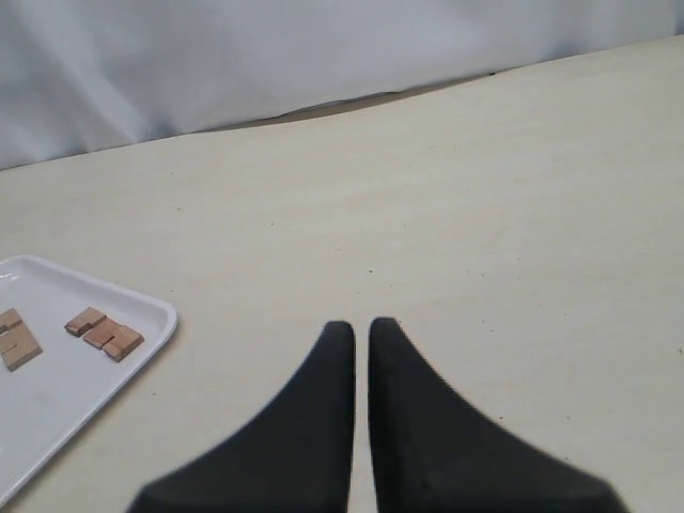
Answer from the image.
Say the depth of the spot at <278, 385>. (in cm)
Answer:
34.8 centimetres
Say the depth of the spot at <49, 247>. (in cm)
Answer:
55.3 centimetres
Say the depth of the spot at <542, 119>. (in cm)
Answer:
56.5 centimetres
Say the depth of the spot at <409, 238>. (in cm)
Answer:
44.5 centimetres
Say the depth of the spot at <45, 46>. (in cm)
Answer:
63.9 centimetres
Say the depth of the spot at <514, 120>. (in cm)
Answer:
57.6 centimetres
